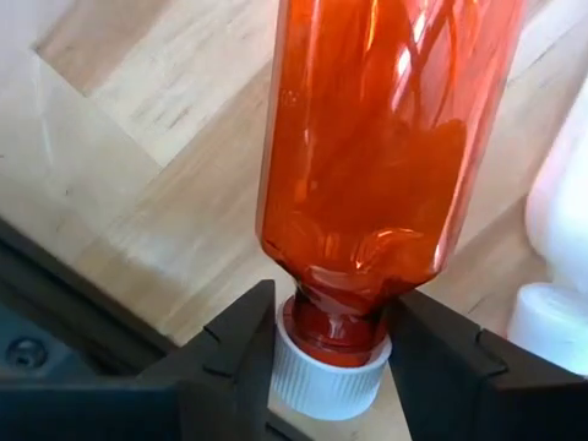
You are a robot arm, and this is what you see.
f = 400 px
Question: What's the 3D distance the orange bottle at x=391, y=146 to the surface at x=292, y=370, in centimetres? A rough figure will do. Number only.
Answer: 5

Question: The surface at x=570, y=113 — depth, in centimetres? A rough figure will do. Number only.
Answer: 12

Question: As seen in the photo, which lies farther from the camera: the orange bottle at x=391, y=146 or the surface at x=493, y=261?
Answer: surface at x=493, y=261

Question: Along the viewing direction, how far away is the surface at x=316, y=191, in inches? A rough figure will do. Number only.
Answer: 3

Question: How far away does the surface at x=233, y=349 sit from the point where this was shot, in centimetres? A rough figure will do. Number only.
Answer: 7

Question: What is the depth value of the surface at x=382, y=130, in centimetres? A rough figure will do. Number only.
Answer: 7

